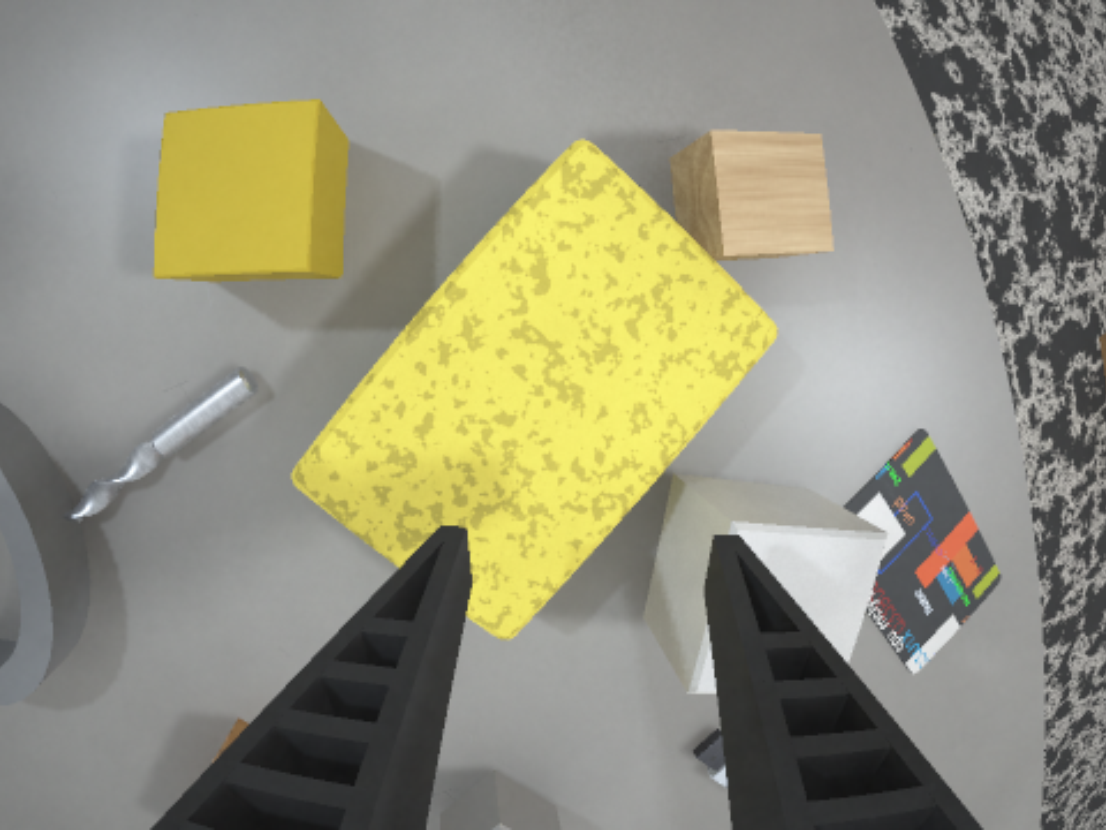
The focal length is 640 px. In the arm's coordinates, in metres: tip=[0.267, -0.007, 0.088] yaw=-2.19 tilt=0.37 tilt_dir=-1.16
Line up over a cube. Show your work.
Cube: pixel (786, 540)
Going straight down, the gripper lands at: (557, 495)
Offset right in the image ≈ 0.051 m
Offset up in the image ≈ -0.008 m
Image right, in the arm's axes = (cos(yaw), sin(yaw)) = (cos(-2.19), sin(-2.19)) = (-0.580, -0.814)
Image up, in the arm's axes = (-sin(yaw), cos(yaw)) = (0.814, -0.580)
Move = offset right * image right + offset up * image up = 0.051 * (-0.580, -0.814) + (-0.008) * (0.814, -0.580) = (-0.036, -0.037) m
New position = tip + move = (0.267, -0.007) + (-0.036, -0.037) = (0.231, -0.044) m
Length of the move = sqrt((-0.036)^2 + (-0.037)^2) = 0.052 m
Lined up before the move (within 0.02 m)? 0.052 >= 0.02, so no
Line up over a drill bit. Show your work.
Drill bit: pixel (169, 439)
Going straight down, the gripper lands at: (557, 495)
Offset right in the image ≈ -0.101 m
Offset up in the image ≈ 0.008 m
Image right, in the arm's axes = (cos(yaw), sin(yaw)) = (cos(-2.19), sin(-2.19)) = (-0.580, -0.814)
Image up, in the arm's axes = (-sin(yaw), cos(yaw)) = (0.814, -0.580)
Move = offset right * image right + offset up * image up = -0.101 * (-0.580, -0.814) + 0.008 * (0.814, -0.580) = (0.065, 0.078) m
New position = tip + move = (0.267, -0.007) + (0.065, 0.078) = (0.332, 0.071) m
Length of the move = sqrt(0.065^2 + 0.078^2) = 0.102 m
Lined up before the move (within 0.02 m)? 0.102 >= 0.02, so no
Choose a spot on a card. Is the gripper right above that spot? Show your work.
Card: pixel (922, 552)
Going straight down, the gripper lands at: (557, 495)
Offset right in the image ≈ 0.135 m
Offset up in the image ≈ -0.035 m
Image right, in the arm's axes = (cos(yaw), sin(yaw)) = (cos(-2.19), sin(-2.19)) = (-0.580, -0.814)
Image up, in the arm's axes = (-sin(yaw), cos(yaw)) = (0.814, -0.580)
Move = offset right * image right + offset up * image up = 0.135 * (-0.580, -0.814) + (-0.035) * (0.814, -0.580) = (-0.107, -0.090) m
New position = tip + move = (0.267, -0.007) + (-0.107, -0.090) = (0.160, -0.097) m
Length of the move = sqrt((-0.107)^2 + (-0.090)^2) = 0.140 m
Lined up (within 0.02 m)? 0.140 >= 0.02, so no
